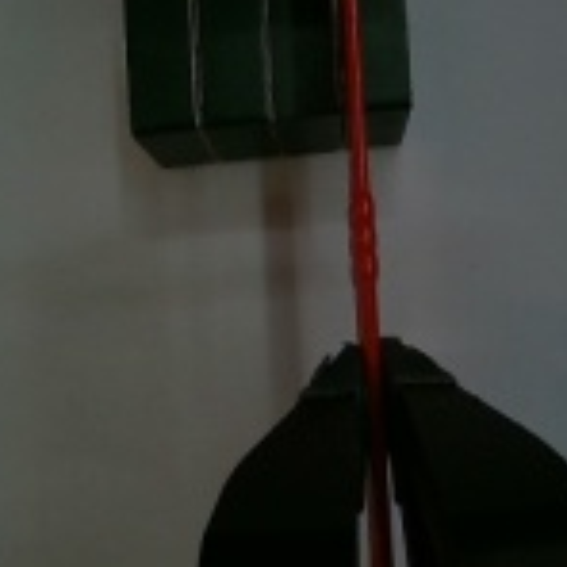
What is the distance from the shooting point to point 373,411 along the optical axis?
0.376 feet

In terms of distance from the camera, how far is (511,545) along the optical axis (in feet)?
0.23

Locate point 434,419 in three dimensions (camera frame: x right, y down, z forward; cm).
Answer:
(2.4, 1.6, 9.5)

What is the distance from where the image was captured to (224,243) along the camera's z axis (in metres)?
0.20

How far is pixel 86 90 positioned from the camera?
8.32 inches

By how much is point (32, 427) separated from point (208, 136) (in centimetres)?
9.6

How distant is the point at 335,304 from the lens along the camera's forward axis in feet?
0.66

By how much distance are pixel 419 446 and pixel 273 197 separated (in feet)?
0.41

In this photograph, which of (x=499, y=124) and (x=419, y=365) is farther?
(x=499, y=124)

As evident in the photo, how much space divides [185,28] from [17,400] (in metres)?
0.11

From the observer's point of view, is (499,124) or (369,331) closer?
(369,331)

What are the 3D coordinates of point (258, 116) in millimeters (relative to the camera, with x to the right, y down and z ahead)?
(-7, -35, 173)

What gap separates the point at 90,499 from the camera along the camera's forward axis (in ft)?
0.67

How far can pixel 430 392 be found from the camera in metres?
0.10

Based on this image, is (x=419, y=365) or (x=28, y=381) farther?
(x=28, y=381)

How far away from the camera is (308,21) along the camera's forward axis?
0.564 ft

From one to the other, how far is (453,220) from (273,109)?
0.07 meters

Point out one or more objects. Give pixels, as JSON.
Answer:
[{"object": "blade", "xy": [354, 113]}]
